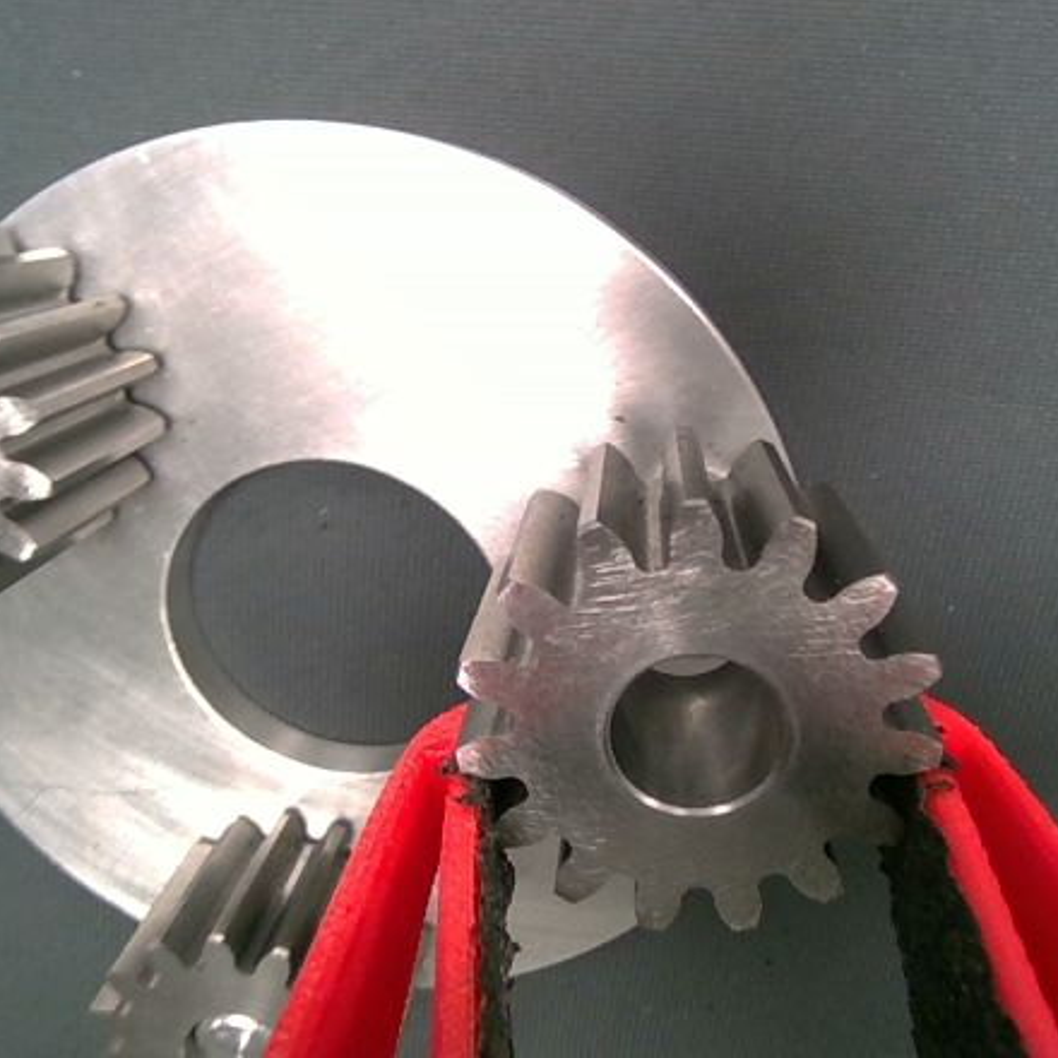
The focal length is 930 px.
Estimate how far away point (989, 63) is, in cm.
11.3
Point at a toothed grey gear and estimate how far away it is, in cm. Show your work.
Position in the image: (700, 715)
Edges: (534, 496), (841, 891)
Size in pixels = √((841 − 534)² + (891 − 496)²) = 500 px
True size ≈ 4.9 cm
Depth = focal length × true size / size in pixels = 930 × 4.9 / 500 = 9.1 cm
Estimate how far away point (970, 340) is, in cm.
12.3
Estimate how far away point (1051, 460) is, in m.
0.128
